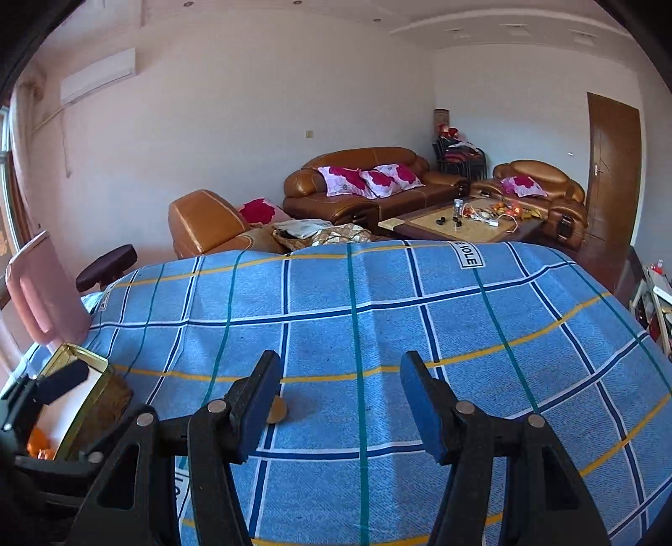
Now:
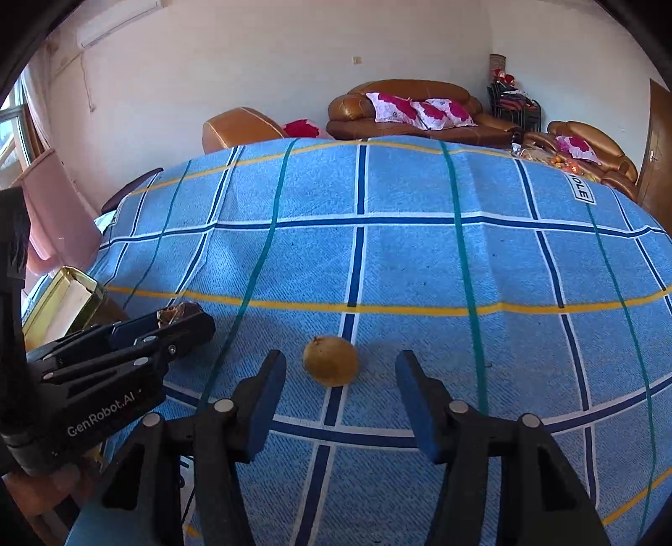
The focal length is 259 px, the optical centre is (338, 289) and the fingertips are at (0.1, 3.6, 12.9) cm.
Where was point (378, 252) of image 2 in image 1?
[297, 340]
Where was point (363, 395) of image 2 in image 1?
[287, 430]
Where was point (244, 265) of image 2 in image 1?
[210, 353]
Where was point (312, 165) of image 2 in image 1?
[252, 277]
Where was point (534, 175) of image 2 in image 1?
[423, 258]
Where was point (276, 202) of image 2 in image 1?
[229, 306]
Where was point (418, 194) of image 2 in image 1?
[325, 295]
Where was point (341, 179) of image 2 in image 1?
[272, 288]
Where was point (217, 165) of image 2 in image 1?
[185, 271]
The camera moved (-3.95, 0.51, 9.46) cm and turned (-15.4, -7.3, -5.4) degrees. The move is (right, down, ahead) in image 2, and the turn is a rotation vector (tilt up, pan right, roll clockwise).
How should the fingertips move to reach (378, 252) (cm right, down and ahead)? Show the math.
Match in image 1: (297, 340)
Lens distortion: small
Corrected for the turn = (297, 340) rotated by (15.4, 7.3, 5.4) degrees = (330, 267)
Disparity in x = 330 - 378 = -48 px
Pixels from centre = 330 - 338 = -8 px
Depth = (focal length * move right - pixels from centre * move ahead) / disparity = (259 * (-3.95) - (-8) * 9.46) / (-48) = (-1023.05 - (-75.68)) / (-48) = -947.37 / (-48) = 19.7 cm
Right of the camera = (x - centre x) * depth / focal length = (378 - 338) * 19.7 / 259 = 3.0 cm
Down from the camera = (y - centre y) * depth / focal length = (252 - 289) * 19.7 / 259 = -2.8 cm
Offset = (right, down, depth) - fingertips = (3.0, -2.8, 19.7) - (0.1, 3.6, 12.9) = (2.9, -6.4, 6.8) cm
Is that point where the fingertips would close? no
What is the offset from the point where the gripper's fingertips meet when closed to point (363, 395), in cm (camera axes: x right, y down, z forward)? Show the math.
Match in image 1: (287, 430)
Lens distortion: too large to triangulate
Depth by eye ~ 12.6 cm
Right of the camera ~ 1.3 cm
Down from the camera ~ 5.5 cm
Offset = (right, down, depth) - fingertips = (1.3, 5.5, 12.6) - (0.1, 3.6, 12.9) = (1.2, 1.9, -0.3) cm
Is that point where the fingertips would close? maybe
